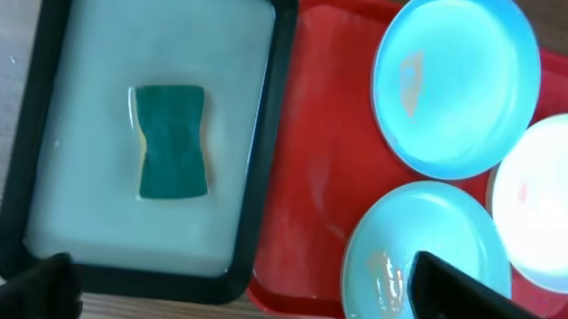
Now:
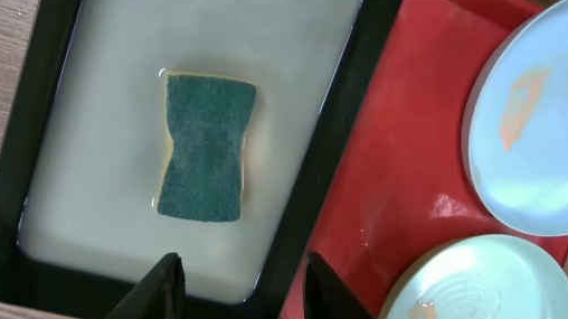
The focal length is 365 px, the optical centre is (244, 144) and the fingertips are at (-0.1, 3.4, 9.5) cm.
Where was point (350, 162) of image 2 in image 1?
[290, 140]
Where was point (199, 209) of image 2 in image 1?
[173, 189]
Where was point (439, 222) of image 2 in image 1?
[374, 181]
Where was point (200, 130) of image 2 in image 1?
[165, 126]
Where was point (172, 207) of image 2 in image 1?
[151, 191]
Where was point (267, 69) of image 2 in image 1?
[211, 77]
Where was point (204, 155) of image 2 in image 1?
[170, 145]
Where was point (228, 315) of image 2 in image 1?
[212, 283]
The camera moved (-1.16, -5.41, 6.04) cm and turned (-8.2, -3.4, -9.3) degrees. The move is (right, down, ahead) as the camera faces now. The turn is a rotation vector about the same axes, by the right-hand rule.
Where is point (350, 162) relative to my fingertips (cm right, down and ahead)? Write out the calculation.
Same point in image 1: (290, 140)
Lens distortion: small
Without the rotation = (290, 140) rotated by (8.2, 3.4, 9.3) degrees = (317, 97)
Shift in y = 97 - 162 = -65 px
Pixels from centre = 97 - 144 = -47 px
Depth = (focal length · move down - pixels from centre · move ahead) / shift = (365 · (-5.41) - (-47) · 6.04) / (-65) = (-1974.65 - (-283.88)) / (-65) = -1690.77 / (-65) = 26.0 cm
Right of the camera = (x - centre x) · depth / focal length = (350 - 244) · 26.0 / 365 = 7.6 cm
Down from the camera = (y - centre y) · depth / focal length = (162 - 144) · 26.0 / 365 = 1.3 cm
Offset = (right, down, depth) - fingertips = (7.6, 1.3, 26.0) - (-0.1, 3.4, 9.5) = (7.7, -2.1, 16.5) cm
Would the fingertips close on that exact spot? no
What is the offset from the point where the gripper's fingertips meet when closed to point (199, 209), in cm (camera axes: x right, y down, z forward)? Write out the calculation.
Same point in image 1: (173, 189)
Lens distortion: small
Without the rotation = (173, 189) rotated by (8.2, 3.4, 9.3) degrees = (193, 126)
Shift in y = 126 - 209 = -83 px
Pixels from centre = 126 - 144 = -18 px
Depth = (focal length · move down - pixels from centre · move ahead) / shift = (365 · (-5.41) - (-18) · 6.04) / (-83) = (-1974.65 - (-108.72)) / (-83) = -1865.93 / (-83) = 22.5 cm
Right of the camera = (x - centre x) · depth / focal length = (199 - 244) · 22.5 / 365 = -2.8 cm
Down from the camera = (y - centre y) · depth / focal length = (209 - 144) · 22.5 / 365 = 4.0 cm
Offset = (right, down, depth) - fingertips = (-2.8, 4.0, 22.5) - (-0.1, 3.4, 9.5) = (-2.7, 0.6, 13.0) cm
Would the fingertips close on that exact spot? no
